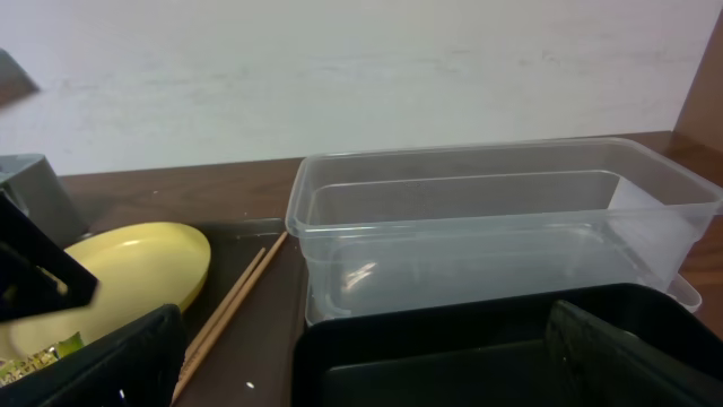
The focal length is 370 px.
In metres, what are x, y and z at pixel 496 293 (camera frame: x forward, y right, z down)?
(0.294, 0.111, 0.073)

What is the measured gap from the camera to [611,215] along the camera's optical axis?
0.242 metres

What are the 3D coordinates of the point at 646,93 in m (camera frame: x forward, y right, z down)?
(0.569, 0.452, -0.170)

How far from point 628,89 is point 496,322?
51.3 cm

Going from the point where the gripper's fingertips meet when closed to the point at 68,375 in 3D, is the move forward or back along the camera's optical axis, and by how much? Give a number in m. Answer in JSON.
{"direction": "back", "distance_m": 0.031}

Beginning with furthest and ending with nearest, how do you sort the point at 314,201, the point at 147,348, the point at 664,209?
the point at 314,201 > the point at 664,209 > the point at 147,348

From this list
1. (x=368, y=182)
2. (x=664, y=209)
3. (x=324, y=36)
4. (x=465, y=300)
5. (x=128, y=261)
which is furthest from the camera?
(x=324, y=36)

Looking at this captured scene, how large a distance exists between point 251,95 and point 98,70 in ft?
0.718

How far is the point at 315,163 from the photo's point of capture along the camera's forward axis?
1.103ft

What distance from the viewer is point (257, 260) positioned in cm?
37.6

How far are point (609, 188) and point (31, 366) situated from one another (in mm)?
490

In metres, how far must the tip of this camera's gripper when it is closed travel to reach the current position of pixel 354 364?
0.189

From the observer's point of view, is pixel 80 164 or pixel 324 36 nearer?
pixel 324 36

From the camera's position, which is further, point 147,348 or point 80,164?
point 80,164

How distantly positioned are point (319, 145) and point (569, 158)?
14.50 inches

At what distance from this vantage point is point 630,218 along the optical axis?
24.8cm

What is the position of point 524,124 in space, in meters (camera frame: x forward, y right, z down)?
(0.589, 0.269, -0.124)

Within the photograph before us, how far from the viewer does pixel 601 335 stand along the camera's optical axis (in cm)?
7.2

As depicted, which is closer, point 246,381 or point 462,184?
point 246,381

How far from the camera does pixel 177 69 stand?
53.0 cm

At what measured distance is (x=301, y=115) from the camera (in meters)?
0.571

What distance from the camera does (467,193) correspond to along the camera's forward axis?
14.30 inches

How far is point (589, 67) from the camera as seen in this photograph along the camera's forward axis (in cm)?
54.6

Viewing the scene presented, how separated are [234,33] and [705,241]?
602mm

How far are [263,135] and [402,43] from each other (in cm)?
25.3

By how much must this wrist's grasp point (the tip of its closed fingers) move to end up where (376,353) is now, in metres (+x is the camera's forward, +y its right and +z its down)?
(0.168, 0.014, 0.074)

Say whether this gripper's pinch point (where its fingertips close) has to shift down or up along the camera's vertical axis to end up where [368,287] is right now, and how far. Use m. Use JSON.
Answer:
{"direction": "down", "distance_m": 0.032}
